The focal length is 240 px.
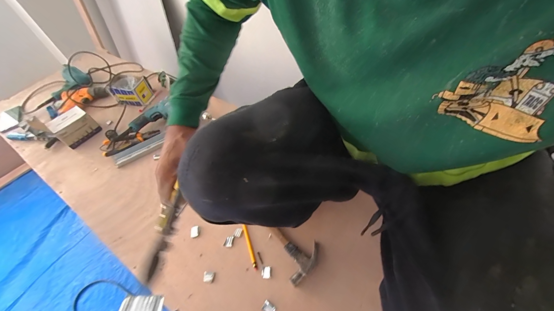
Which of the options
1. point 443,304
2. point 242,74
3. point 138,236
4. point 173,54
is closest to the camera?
point 443,304

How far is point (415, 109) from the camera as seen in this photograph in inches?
8.21

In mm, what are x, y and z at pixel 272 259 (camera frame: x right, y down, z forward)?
(-10, 249, 571)

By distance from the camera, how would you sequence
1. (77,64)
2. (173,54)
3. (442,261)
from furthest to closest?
(173,54) → (77,64) → (442,261)

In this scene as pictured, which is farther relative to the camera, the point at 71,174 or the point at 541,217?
the point at 71,174

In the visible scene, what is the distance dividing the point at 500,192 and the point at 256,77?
448mm

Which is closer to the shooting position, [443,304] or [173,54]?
[443,304]

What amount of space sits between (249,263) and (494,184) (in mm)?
490

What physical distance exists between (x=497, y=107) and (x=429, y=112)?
43 mm

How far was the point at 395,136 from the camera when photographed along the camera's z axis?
9.83 inches

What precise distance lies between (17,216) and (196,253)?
1.68 meters

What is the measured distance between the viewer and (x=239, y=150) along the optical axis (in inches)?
10.08

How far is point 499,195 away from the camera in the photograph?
269 mm

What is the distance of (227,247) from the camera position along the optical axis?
600 millimetres

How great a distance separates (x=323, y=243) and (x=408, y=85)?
1.515 ft

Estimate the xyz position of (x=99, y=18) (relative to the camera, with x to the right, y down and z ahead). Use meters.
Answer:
(-1.199, -0.927, 1.605)

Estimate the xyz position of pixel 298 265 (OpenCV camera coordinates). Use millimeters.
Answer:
(49, 250, 540)

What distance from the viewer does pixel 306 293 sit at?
52.1 cm

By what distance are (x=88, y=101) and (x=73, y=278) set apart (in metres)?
0.94

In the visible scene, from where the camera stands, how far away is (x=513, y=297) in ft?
0.62

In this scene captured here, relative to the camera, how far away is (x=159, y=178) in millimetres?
380

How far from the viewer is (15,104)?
1.08 m

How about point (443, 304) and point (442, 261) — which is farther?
point (442, 261)
